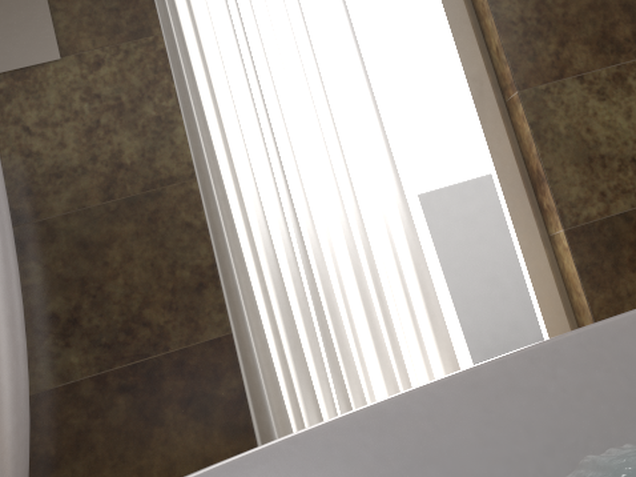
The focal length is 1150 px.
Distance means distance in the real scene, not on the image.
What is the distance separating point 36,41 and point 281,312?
2.78ft

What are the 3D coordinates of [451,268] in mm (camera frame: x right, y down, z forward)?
(618, 131, 5416)

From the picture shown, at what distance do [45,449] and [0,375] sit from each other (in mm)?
369

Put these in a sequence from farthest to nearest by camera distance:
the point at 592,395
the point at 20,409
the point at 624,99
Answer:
the point at 624,99 → the point at 20,409 → the point at 592,395

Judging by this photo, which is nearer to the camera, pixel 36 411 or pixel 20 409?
pixel 20 409

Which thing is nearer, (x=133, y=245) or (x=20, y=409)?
(x=20, y=409)

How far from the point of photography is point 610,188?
9.33 ft

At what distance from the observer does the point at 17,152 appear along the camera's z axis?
270 cm

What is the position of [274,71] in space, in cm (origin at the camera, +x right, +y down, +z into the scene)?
(-11, -40, 277)

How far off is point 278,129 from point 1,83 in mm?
644

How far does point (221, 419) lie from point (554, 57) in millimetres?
1169

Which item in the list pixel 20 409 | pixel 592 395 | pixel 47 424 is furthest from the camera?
pixel 47 424

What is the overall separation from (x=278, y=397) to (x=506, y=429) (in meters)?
1.37

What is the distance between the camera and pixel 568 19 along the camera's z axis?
2884 mm

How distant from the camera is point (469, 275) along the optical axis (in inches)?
213

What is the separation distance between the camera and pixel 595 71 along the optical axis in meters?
2.88

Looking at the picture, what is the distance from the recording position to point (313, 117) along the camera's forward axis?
2.73 metres

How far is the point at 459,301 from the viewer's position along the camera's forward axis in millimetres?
5403

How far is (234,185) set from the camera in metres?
2.70

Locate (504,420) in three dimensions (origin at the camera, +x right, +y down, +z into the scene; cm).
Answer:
(21, 19, 131)

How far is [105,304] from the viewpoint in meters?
2.68

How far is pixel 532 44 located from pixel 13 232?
1313mm
